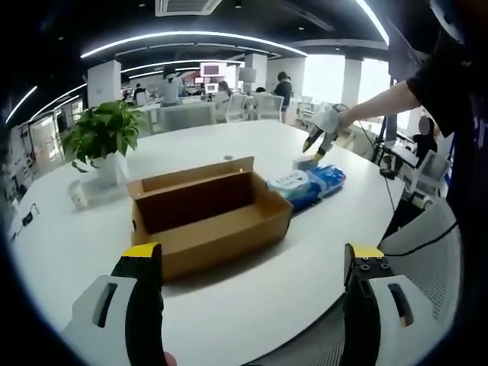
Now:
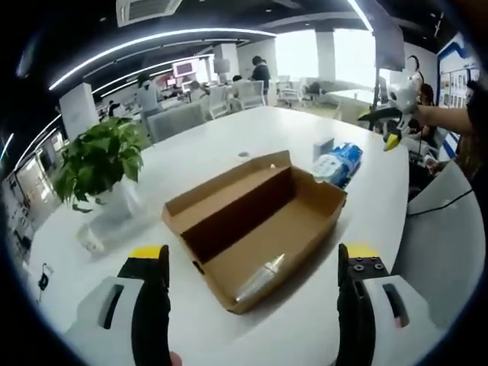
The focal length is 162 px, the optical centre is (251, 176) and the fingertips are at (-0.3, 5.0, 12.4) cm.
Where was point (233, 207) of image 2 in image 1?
[186, 192]
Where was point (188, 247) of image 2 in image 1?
[137, 211]
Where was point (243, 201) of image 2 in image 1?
[196, 190]
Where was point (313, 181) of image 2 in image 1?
[267, 189]
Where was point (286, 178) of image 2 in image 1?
[245, 182]
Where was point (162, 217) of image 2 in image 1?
[128, 185]
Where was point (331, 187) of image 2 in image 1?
[279, 198]
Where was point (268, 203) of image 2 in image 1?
[221, 200]
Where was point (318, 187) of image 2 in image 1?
[269, 195]
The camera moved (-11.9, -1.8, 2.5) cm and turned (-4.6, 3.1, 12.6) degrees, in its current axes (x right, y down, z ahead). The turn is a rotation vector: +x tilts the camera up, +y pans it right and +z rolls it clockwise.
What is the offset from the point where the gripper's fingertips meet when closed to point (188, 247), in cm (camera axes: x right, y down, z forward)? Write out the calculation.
Same point in image 1: (137, 211)
Lens distortion: too large to triangulate
Depth by eye ≈ 23.7 cm
Right of the camera ≈ -10.4 cm
Down from the camera ≈ 11.7 cm
From the fingertips = (right, down, depth) - fingertips = (-10.4, 11.7, 23.7) - (-0.3, 5.0, 12.4) = (-10.1, 6.7, 11.3) cm
Would the fingertips close on that exact spot? no
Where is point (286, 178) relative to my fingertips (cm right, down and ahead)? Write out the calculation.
Same point in image 1: (245, 182)
Lens distortion: small
With the camera's turn undone = (245, 182) rotated by (4.6, -3.1, -12.6) degrees = (236, 171)
Parallax in x = 236 - 286 = -50 px
Pixels from centre = 236 - 251 = -15 px
Depth = (focal length × move right - pixels from centre × move ahead) / parallax = (162 × (-11.9) - (-15) × 2.5) / (-50) = (-1927.8 - (-37.5)) / (-50) = -1890.3 / (-50) = 37.8 cm
Right of the camera = (x - centre x) × depth / focal length = (286 - 251) × 37.8 / 162 = 8.2 cm
Down from the camera = (y - centre y) × depth / focal length = (178 - 176) × 37.8 / 162 = 0.5 cm
From the fingertips = (right, down, depth) - fingertips = (8.2, 0.5, 37.8) - (-0.3, 5.0, 12.4) = (8.5, -4.5, 25.4) cm
Would the fingertips close on that exact spot? no
